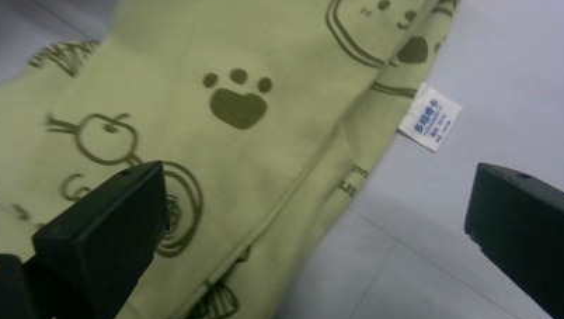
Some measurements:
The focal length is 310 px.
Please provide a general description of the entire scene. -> A yellow-green fabric item printed with dark cartoon drawings, including a paw print, lies folded on a pale surface. A small white tag with blue writing projects from its edge. Two dark gripper fingers are visible at the left and right of the image.
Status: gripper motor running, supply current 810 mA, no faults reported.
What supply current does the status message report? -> 810 mA
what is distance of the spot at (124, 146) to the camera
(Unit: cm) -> Roughly 11.3 centimeters.
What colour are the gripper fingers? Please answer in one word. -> Black
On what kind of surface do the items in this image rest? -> A pale, smooth surface with thin seams
